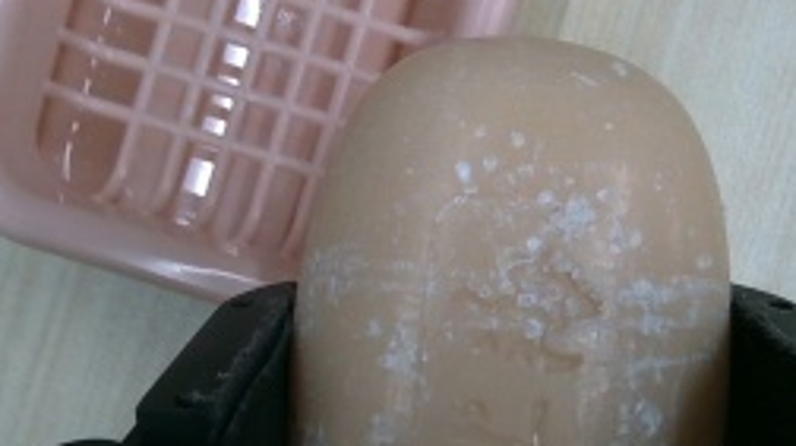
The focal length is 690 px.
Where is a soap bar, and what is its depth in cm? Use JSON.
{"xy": [513, 314], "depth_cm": 7.3}
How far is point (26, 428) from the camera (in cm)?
14.3
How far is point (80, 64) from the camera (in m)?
0.129
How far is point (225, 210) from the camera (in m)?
0.138
